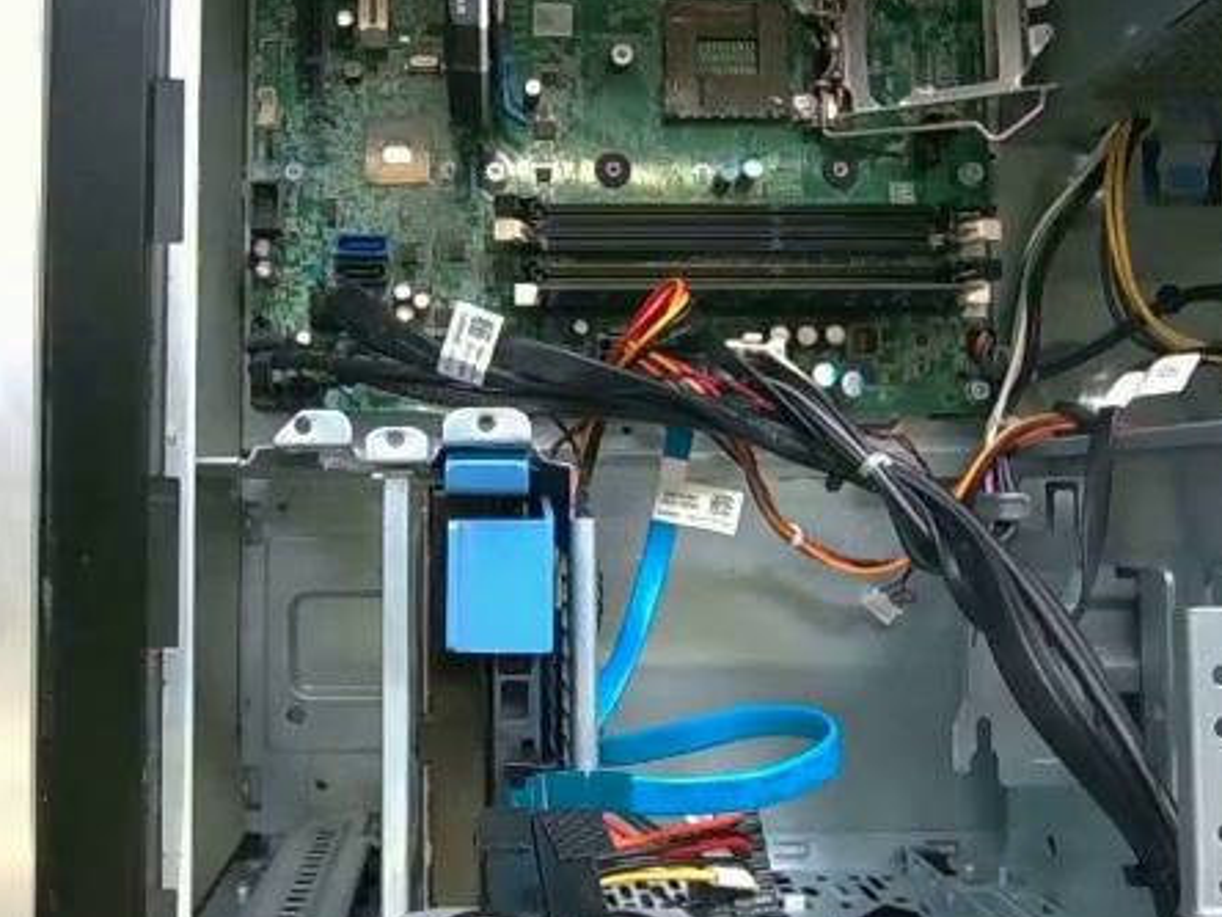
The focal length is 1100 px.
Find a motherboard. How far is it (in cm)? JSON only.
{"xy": [601, 28], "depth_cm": 36.4}
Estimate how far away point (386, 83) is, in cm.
36.3
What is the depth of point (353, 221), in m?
0.360
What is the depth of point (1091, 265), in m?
0.364
